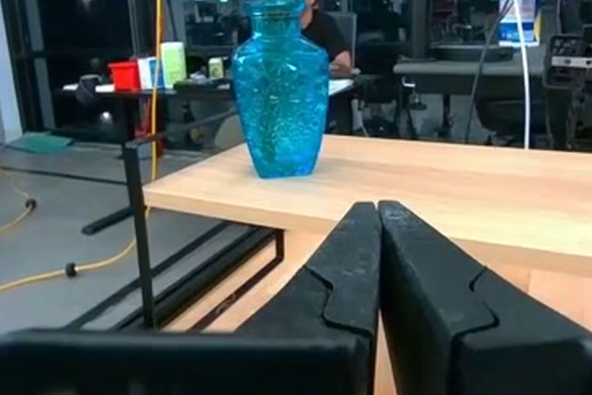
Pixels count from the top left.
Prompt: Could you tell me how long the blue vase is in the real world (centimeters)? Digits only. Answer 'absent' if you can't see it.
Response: 12.8

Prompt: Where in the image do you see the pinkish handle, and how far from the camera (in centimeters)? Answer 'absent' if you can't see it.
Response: absent

